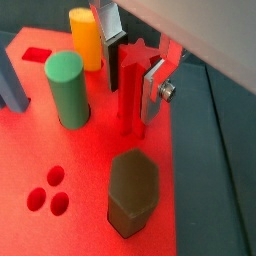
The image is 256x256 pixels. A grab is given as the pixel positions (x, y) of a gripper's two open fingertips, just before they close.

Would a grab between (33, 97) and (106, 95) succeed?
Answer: Yes

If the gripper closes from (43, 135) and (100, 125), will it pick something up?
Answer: No

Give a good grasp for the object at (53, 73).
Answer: [[42, 105], [97, 90]]

